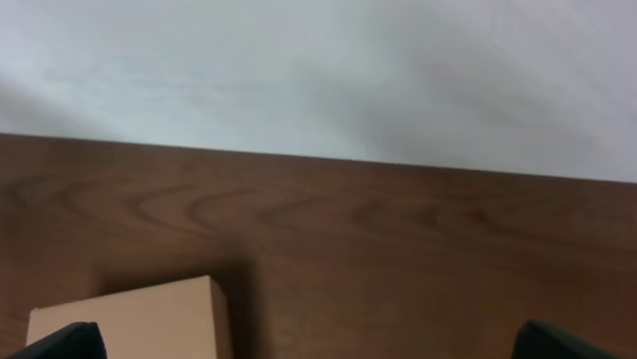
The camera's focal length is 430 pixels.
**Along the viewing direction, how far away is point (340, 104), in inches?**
Roughly 21.9 in.

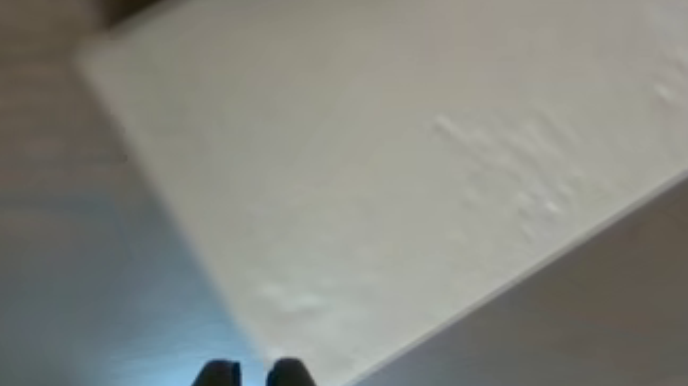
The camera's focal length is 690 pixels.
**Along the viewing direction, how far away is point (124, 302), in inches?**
Roughly 12.5 in.

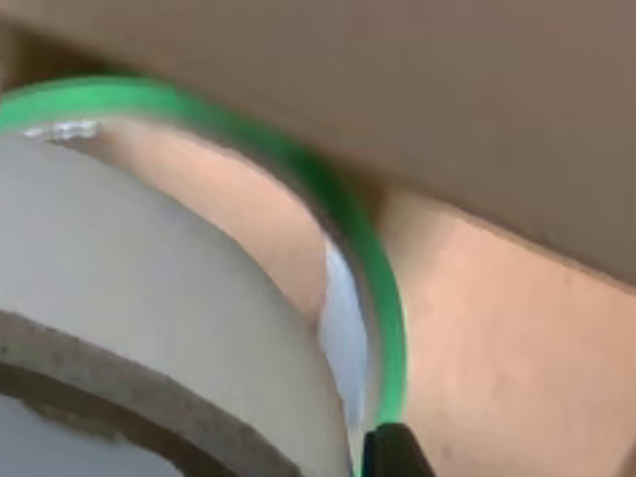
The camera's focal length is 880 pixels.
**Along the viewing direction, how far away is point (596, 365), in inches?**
Roughly 8.0 in.

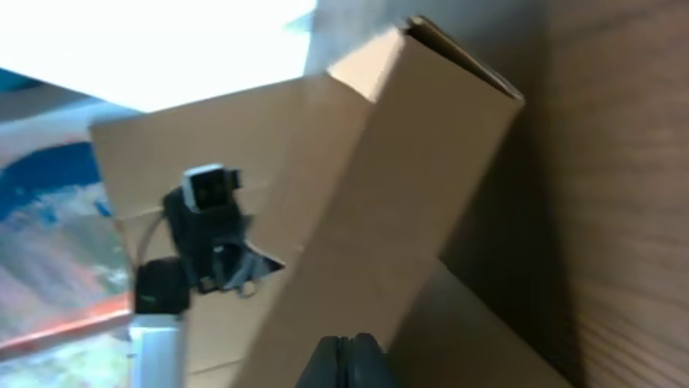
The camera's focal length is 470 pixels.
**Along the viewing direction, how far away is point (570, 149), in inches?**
Roughly 5.2 in.

